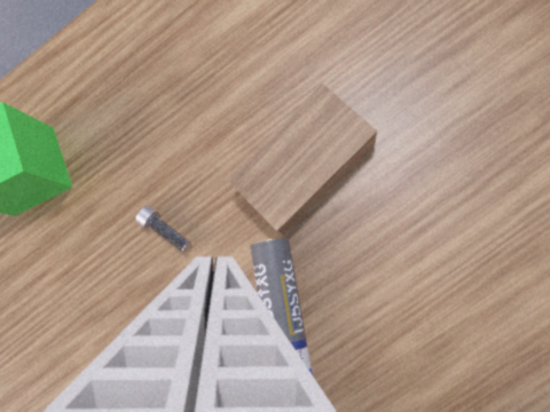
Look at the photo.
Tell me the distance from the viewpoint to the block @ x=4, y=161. approximately 0.235 meters
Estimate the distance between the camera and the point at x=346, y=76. approximately 0.256 meters
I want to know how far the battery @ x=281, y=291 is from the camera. approximately 0.223 meters
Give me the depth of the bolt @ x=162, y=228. approximately 0.250 meters
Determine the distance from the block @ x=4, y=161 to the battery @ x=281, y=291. approximately 0.164 meters
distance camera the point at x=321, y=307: approximately 0.238 meters
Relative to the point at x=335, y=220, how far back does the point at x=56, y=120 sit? approximately 0.040 meters
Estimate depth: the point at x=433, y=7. approximately 0.254 meters
